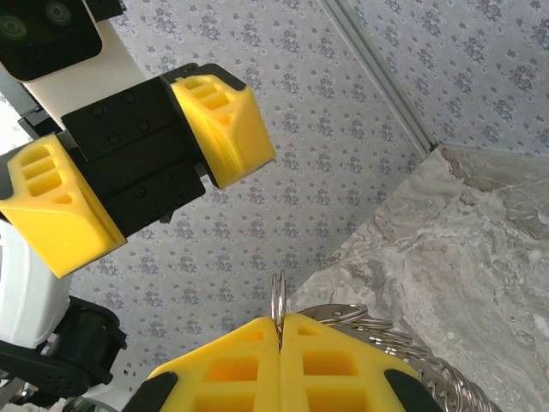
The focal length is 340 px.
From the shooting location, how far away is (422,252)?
2.092 ft

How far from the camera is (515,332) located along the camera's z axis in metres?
0.440

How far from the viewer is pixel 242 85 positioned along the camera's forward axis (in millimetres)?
148

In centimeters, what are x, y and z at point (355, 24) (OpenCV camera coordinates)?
(17.5, -39.8, 72.8)

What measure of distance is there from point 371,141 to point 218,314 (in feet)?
1.929

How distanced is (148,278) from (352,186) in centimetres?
54.6

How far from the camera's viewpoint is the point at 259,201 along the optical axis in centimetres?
80.4

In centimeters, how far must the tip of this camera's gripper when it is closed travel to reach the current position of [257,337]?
1.5

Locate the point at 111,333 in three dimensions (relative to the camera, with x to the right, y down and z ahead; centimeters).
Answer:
(-21.4, 16.5, 43.3)

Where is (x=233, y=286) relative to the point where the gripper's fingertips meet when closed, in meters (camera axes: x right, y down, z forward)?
(-0.107, 0.166, 0.752)

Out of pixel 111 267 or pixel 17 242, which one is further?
pixel 111 267

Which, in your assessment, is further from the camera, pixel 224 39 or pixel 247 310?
pixel 247 310

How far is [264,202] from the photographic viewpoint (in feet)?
2.650

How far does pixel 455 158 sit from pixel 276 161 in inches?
16.08

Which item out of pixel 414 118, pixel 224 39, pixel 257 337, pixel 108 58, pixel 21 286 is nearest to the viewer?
pixel 257 337

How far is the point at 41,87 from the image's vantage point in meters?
0.154

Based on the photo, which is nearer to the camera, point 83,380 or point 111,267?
point 83,380

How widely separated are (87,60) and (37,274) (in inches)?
9.22

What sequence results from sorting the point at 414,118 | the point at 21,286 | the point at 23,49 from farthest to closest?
the point at 414,118
the point at 21,286
the point at 23,49

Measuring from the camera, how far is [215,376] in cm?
7.1

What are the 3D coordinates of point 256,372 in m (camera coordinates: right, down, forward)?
(-0.004, 0.033, 0.066)

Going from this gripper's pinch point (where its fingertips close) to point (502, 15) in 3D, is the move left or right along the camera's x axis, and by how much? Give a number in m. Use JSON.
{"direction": "right", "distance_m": 0.320}

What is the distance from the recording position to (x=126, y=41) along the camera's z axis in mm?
642

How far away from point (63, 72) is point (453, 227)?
65.1 centimetres

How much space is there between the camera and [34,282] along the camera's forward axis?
30.8 centimetres

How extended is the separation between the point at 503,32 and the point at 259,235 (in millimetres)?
603

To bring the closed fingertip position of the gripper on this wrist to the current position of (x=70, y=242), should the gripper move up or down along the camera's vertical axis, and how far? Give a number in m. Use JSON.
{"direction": "up", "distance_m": 0.023}
